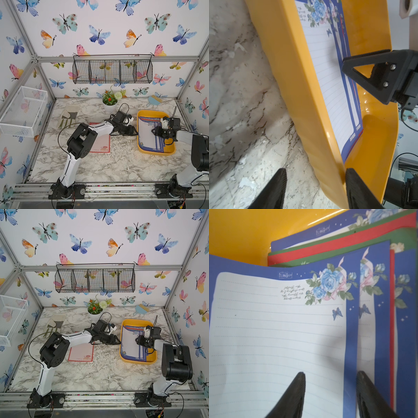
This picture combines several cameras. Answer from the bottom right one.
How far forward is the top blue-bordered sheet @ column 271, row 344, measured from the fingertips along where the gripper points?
It's 1.3 inches.
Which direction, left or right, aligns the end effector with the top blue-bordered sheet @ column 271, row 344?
It's left for the top blue-bordered sheet @ column 271, row 344.
